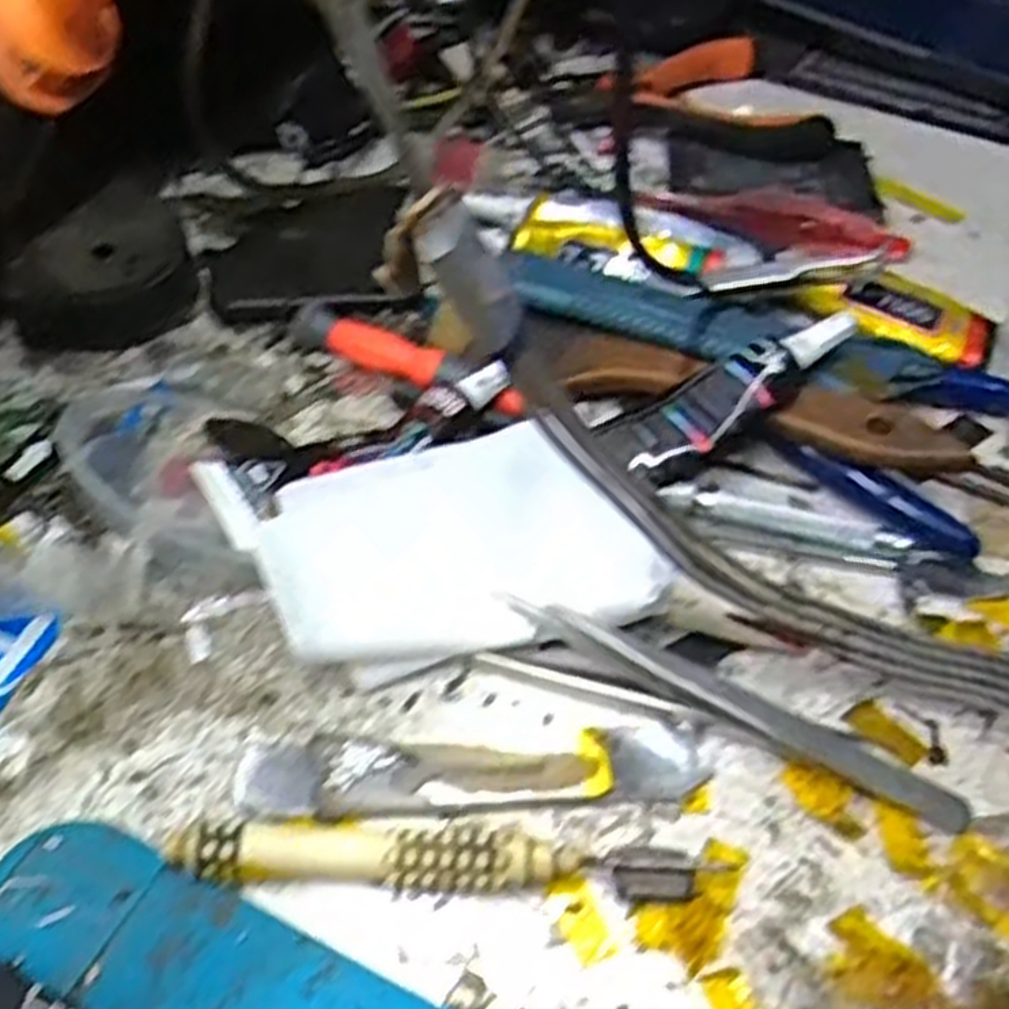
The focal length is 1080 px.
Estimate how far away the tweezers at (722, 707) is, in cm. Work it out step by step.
Edges: (510, 601), (973, 819)
Actual size parallel to the image plane ≈ 12.9 cm
Size in pixels = √((973 − 510)² + (819 − 601)²) = 512 px
Distance from the camera = focal length × actual size ÷ size in pixels = 1080 × 12.9 ÷ 512 = 27.2 cm
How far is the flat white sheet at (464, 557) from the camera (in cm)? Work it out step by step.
Edges: (275, 613), (630, 520)
Actual size parallel to the image plane ≈ 9.5 cm
Size in pixels = √((630 − 275)² + (613 − 520)²) = 367 px
Distance from the camera = focal length × actual size ÷ size in pixels = 1080 × 9.5 ÷ 367 = 28.0 cm
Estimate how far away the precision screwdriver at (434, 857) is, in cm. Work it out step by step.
Edges: (162, 850), (706, 871)
Actual size parallel to the image plane ≈ 12.6 cm
Size in pixels = √((706 − 162)² + (871 − 850)²) = 544 px
Distance from the camera = focal length × actual size ÷ size in pixels = 1080 × 12.6 ÷ 544 = 25.0 cm
